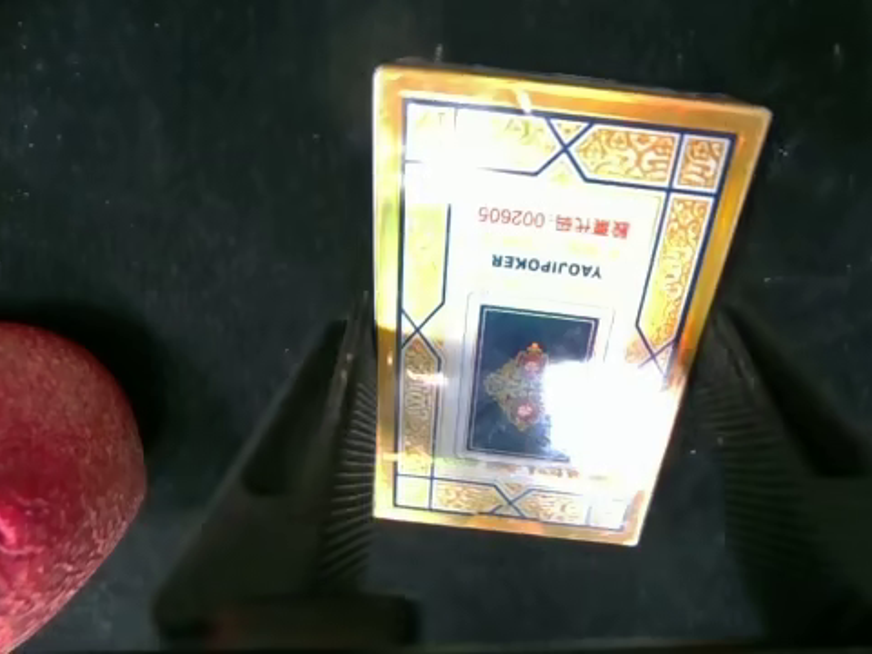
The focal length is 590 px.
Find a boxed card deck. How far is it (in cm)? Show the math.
Position in the image: (538, 300)
Edge pixels: (375, 287), (706, 324)
Size in the image = √((706 - 375)² + (324 - 287)²) = 333 px
Actual size ≈ 6.2 cm
Distance = focal length · actual size / size in the image = 590 · 6.2 / 333 = 11.0 cm
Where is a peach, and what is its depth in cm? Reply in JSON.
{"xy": [11, 482], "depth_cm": 10.1}
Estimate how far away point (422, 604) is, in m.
0.175
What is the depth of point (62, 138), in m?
0.113
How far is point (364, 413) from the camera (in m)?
0.105
